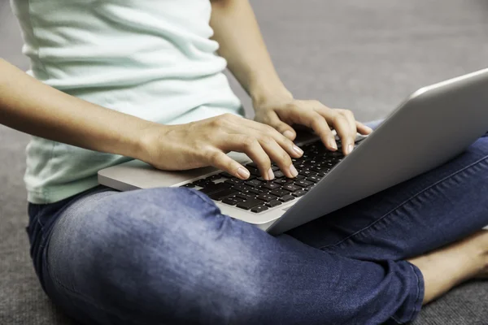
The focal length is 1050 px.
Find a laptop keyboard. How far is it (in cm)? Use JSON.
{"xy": [275, 188], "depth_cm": 108.4}
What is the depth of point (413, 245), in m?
1.230
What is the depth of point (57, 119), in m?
1.115
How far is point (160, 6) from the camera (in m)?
1.238
